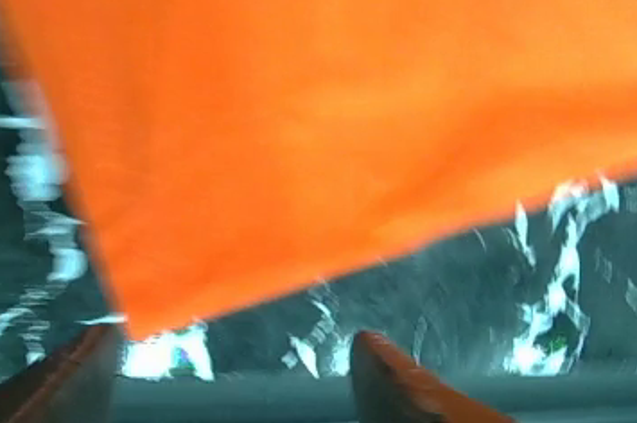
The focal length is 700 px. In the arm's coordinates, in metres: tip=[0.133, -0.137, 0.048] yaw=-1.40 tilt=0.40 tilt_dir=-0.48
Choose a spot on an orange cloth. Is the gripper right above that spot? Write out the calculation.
Orange cloth: at (316, 43)
Going straight down, the gripper lands at: (200, 268)
Error right in the picture ≈ 0.029 m
Error up in the picture ≈ 0.053 m
Picture right, in the arm's axes = (cos(yaw), sin(yaw)) = (cos(-1.40), sin(-1.40)) = (0.170, -0.985)
Picture up, in the arm's axes = (-sin(yaw), cos(yaw)) = (0.985, 0.170)
Move = error right × picture right + error up × picture up = 0.029 × (0.170, -0.985) + 0.053 × (0.985, 0.170) = (0.057, -0.020) m
New position = tip + move = (0.133, -0.137) + (0.057, -0.020) = (0.190, -0.157) m
Distance to move = √(0.057² + (-0.020)²) = 0.060 m
Lined up (within 0.02 m)? 0.060 ≥ 0.02, so no
